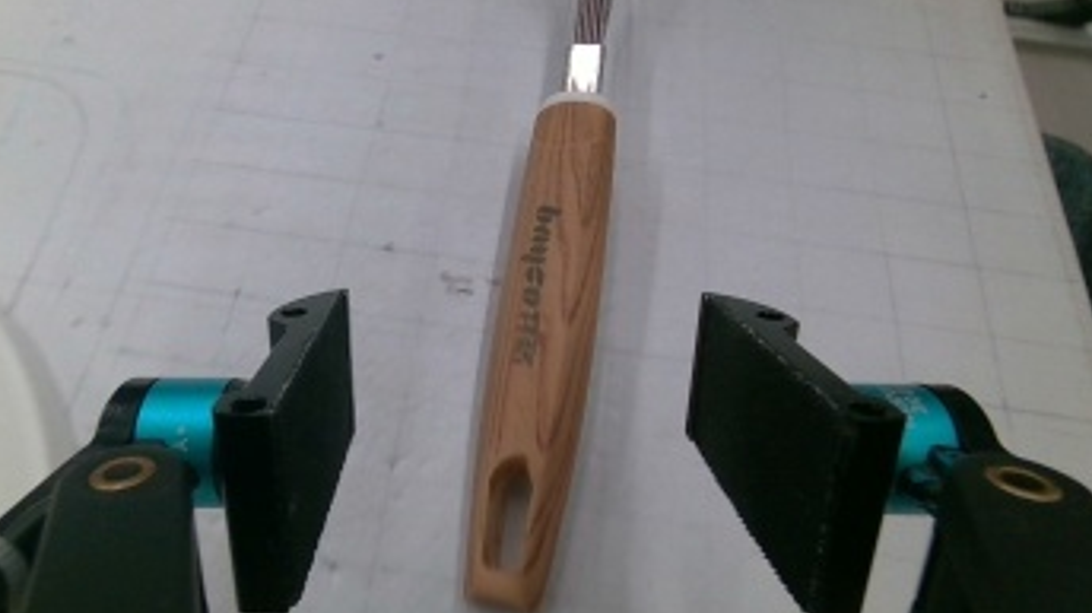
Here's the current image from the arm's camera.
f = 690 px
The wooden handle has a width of 2.1cm.
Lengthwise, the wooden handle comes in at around 11.8cm.
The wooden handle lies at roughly 14.8cm from the camera.
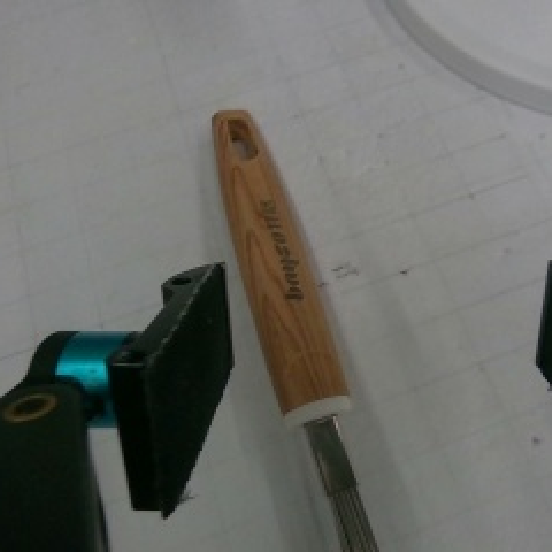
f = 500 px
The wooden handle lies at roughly 15.9cm from the camera.
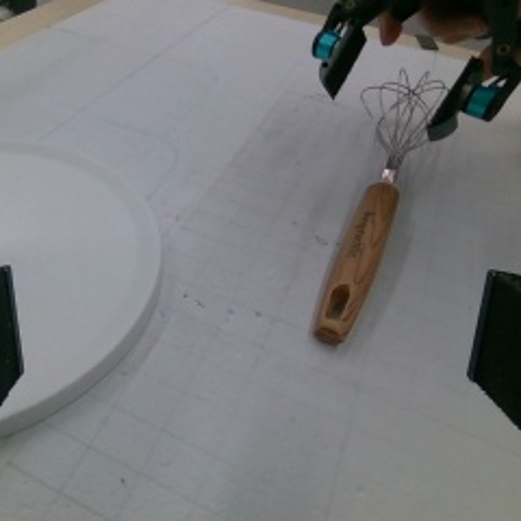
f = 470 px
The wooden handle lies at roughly 25.5cm from the camera.
